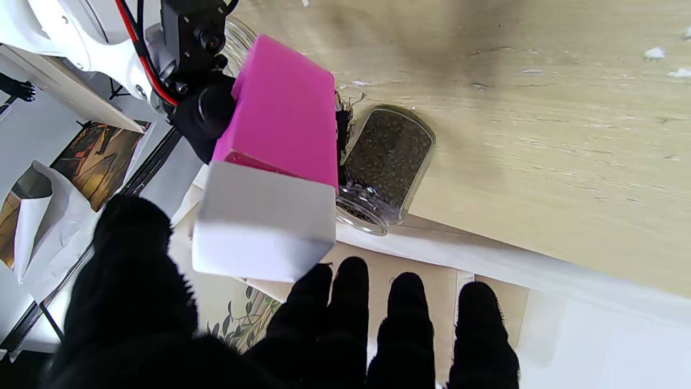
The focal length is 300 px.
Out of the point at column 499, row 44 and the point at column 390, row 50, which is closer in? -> The point at column 499, row 44.
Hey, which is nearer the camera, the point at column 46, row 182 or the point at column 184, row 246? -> The point at column 184, row 246.
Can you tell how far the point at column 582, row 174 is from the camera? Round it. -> 0.33 m.
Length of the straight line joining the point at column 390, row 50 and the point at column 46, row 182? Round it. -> 2.24 m.
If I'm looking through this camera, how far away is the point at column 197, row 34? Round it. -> 0.20 m.
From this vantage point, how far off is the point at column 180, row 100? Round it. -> 0.22 m.
